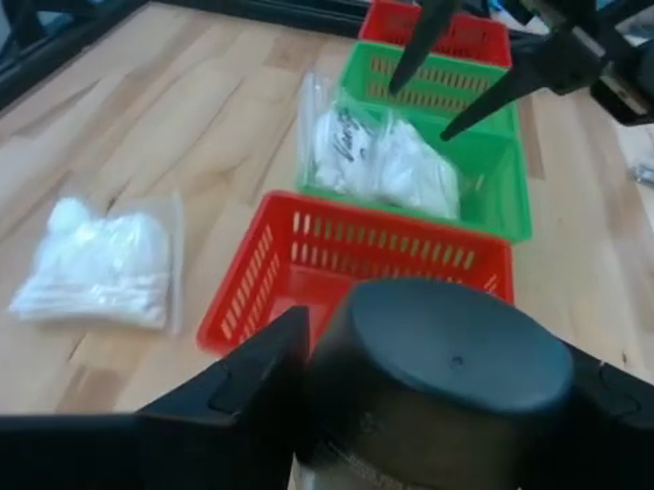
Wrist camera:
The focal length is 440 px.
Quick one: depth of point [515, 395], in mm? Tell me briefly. Somewhere near 63 mm.
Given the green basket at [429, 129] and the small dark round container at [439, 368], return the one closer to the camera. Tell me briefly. The small dark round container is in front.
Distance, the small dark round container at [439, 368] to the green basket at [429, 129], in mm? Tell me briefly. About 307 mm.
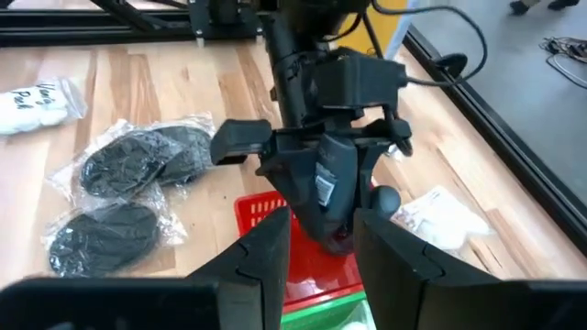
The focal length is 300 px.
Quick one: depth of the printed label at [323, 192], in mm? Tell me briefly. Somewhere near 233 mm.
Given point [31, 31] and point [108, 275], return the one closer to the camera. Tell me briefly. Point [108, 275] is in front.
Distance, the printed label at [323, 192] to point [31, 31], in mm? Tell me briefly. About 547 mm.
